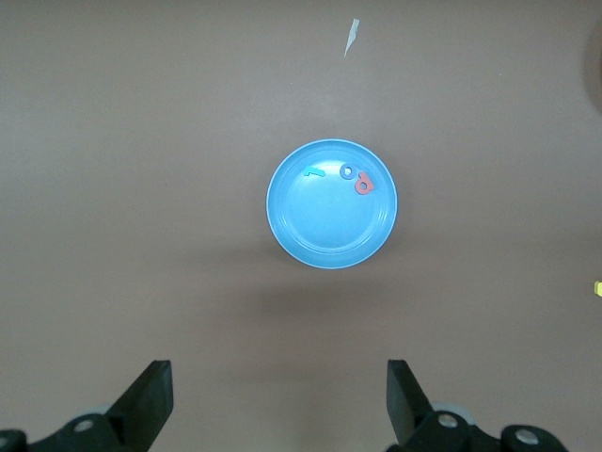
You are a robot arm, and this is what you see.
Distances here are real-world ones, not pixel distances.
The Euclidean distance from point column 305, row 416 to point column 286, row 266 measures 0.27 m.
Looking through the camera, point column 168, row 151 is about 0.57 m away.
From the viewpoint of this photo, point column 304, row 296 is 0.60 m away.
In the real scene, point column 304, row 296 and point column 102, row 89 are separated by 0.45 m, point to point.
Measured point to point, point column 420, row 367 and point column 35, row 142 are 0.72 m apart.
Relative to the camera, point column 35, row 142 sits at a depth of 0.57 m.
In this image, the depth of point column 305, row 416 is roughly 0.63 m.
